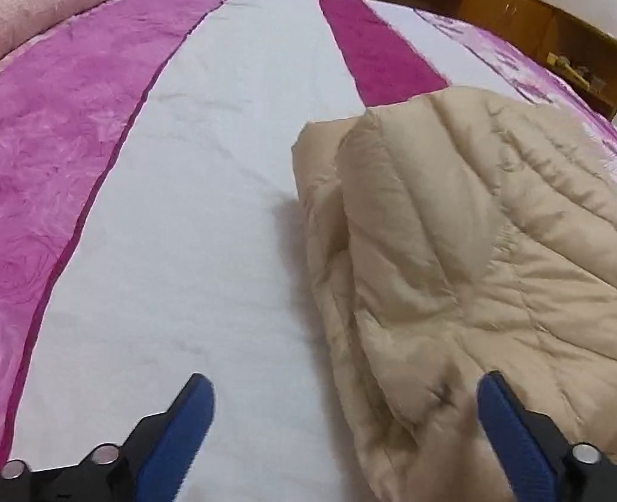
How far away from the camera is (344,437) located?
17.9cm

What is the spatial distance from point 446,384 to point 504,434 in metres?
0.045

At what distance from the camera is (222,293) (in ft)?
0.776

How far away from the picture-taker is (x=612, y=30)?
1367mm

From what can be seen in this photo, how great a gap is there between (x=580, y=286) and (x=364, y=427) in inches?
5.00

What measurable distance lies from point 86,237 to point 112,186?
0.214 ft

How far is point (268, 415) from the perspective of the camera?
0.602 ft

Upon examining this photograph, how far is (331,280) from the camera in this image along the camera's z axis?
0.680ft

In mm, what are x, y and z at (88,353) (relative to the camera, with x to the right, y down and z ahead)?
(-135, 58, 190)

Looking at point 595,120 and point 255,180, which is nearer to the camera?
point 255,180

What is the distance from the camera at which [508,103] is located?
8.18 inches

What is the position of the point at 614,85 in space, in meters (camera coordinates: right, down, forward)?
(1.725, -1.028, 1.434)

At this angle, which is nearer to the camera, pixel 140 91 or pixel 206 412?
pixel 206 412

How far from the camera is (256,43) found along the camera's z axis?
59.2cm

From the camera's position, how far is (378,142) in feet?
0.572

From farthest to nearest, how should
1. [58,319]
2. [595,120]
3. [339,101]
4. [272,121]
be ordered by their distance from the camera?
[595,120] > [339,101] > [272,121] > [58,319]

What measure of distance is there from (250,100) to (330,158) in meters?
0.243

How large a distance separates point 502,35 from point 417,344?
7.957 feet

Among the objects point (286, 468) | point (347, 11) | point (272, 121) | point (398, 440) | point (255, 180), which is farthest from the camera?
point (347, 11)

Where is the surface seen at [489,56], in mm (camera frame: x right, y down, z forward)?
(496, -570, 860)

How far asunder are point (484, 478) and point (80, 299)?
248 millimetres

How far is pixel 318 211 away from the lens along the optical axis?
22.1cm

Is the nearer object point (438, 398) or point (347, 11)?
point (438, 398)
